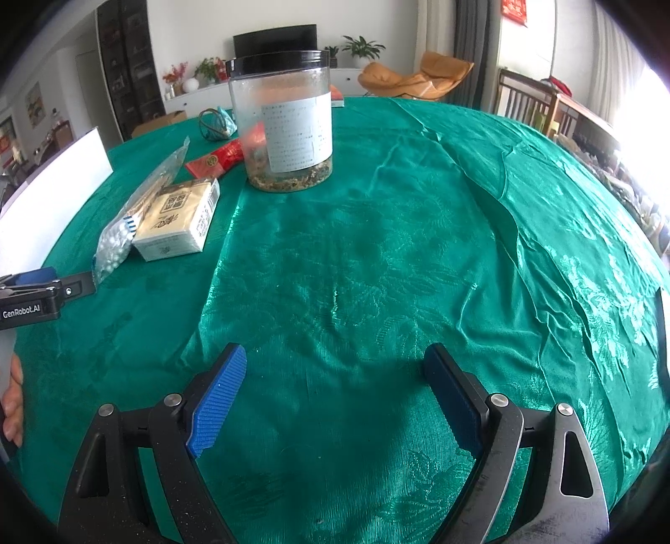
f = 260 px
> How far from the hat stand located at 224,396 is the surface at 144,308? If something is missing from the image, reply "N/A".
N/A
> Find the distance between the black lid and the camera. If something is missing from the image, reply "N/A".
13.3 centimetres
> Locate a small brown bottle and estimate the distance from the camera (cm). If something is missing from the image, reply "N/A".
N/A
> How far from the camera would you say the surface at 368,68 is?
163.4 centimetres
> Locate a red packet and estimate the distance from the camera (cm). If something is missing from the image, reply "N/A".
216,159, 22.7 centimetres
